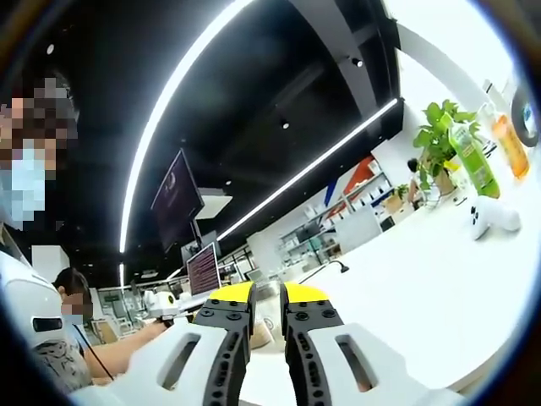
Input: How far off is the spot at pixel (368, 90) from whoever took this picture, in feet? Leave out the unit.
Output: 8.4
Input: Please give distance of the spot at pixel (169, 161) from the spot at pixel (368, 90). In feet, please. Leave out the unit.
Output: 12.7
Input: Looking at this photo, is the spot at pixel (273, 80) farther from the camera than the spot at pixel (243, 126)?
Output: no
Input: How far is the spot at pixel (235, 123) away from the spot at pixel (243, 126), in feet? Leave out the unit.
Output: 0.5
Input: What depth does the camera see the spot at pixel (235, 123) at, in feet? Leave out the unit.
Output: 8.4
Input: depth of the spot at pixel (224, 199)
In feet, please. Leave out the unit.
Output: 11.7
